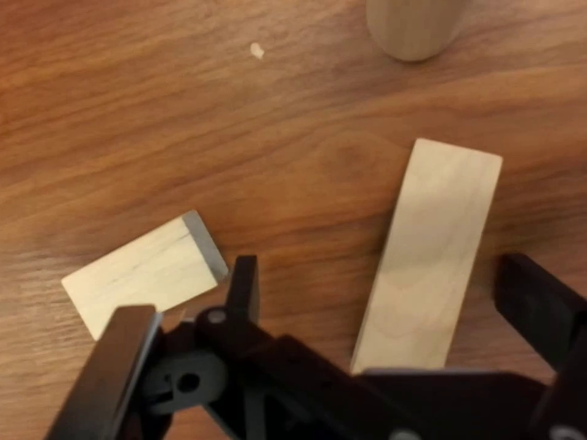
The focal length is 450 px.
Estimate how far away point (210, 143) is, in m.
0.175
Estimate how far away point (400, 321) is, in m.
0.167
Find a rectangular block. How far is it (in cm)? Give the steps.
Location: (143, 274)
Edges: (78, 313), (214, 242)
Apparent size = √((214 − 78)² + (313 − 242)²) = 153 px
Actual size ≈ 6.3 cm
Distance = focal length × actual size ÷ apparent size = 450 × 6.3 ÷ 153 = 18.5 cm
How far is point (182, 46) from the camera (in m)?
0.169
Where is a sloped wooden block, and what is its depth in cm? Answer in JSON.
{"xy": [427, 263], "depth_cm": 16.2}
